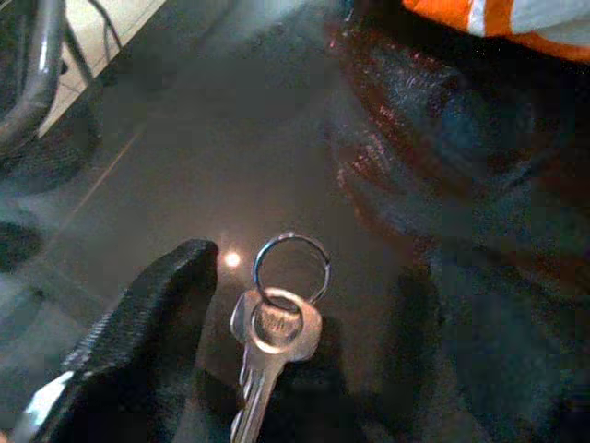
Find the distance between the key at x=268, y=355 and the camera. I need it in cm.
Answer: 9.7 cm.
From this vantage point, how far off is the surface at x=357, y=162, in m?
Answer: 0.153 m from the camera.
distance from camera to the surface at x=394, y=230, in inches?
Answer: The camera is 5.5 in from the surface at x=394, y=230.
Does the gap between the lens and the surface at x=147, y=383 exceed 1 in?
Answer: yes
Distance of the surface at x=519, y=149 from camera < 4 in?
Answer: no
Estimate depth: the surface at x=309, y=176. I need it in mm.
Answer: 149 mm or so.
